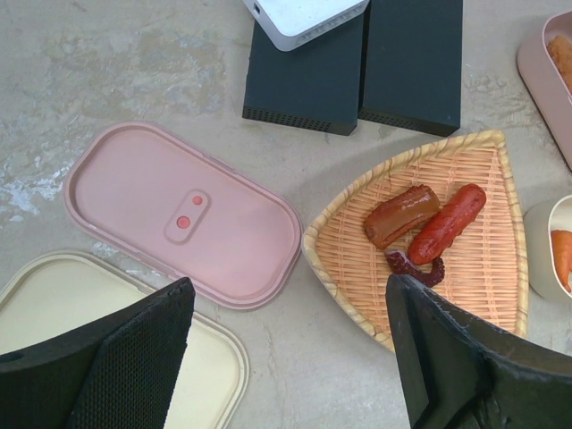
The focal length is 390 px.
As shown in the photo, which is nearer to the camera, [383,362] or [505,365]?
[505,365]

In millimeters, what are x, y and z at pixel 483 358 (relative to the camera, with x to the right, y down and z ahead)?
(38, 28, 70)

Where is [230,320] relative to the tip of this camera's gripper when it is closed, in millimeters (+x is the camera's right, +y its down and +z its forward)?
(-49, 60, 166)

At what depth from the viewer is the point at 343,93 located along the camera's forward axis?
0.338 m

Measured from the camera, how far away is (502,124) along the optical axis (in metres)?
0.391

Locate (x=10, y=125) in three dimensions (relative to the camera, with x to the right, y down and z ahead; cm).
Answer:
(-21.5, -6.9, 31.6)

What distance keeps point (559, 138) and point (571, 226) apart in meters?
0.095

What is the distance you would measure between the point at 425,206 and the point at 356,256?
0.246 feet

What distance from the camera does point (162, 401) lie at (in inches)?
4.50

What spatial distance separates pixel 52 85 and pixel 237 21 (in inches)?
6.58

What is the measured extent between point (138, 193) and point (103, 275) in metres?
0.069

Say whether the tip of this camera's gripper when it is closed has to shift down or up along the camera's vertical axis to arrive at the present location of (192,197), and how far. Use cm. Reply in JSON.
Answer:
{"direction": "up", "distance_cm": 4.0}

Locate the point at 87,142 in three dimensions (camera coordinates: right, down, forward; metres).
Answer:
(-0.160, -0.058, 0.322)

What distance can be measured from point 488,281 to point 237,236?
23.4 centimetres

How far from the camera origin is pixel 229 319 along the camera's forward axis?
0.314 m

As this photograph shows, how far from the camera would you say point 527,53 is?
38.7 centimetres

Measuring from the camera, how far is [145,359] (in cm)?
10.2

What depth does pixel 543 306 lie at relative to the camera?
36.1cm

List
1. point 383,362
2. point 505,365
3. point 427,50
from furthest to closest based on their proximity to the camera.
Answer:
point 427,50, point 383,362, point 505,365

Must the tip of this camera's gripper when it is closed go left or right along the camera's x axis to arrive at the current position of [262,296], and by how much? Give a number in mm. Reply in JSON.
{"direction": "left", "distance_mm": 23}

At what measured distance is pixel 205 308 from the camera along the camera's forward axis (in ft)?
1.025

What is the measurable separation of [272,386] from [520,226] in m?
0.267

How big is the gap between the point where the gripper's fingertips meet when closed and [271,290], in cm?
17.5

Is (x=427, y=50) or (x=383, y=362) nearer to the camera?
(x=383, y=362)

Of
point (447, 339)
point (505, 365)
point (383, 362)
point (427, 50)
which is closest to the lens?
point (505, 365)

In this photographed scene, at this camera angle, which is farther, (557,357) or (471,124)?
(471,124)

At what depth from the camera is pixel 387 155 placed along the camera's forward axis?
36.3 cm
